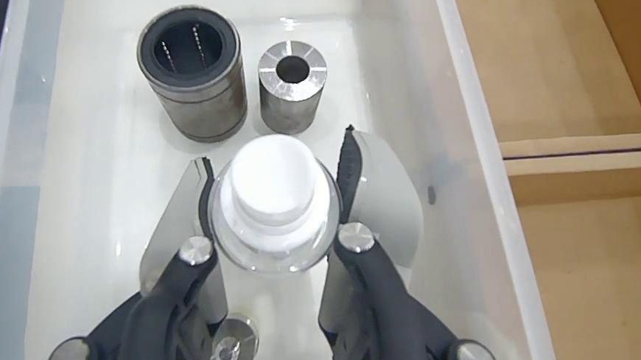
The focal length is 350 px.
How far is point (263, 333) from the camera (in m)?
0.201
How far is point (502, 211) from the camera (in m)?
0.127
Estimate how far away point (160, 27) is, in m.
0.181
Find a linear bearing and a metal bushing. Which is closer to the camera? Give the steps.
Linear bearing: at (193, 81), depth ~ 17.1 cm
Metal bushing: at (293, 87), depth ~ 19.1 cm
Comparison: 17.1 < 19.1
Closer: linear bearing
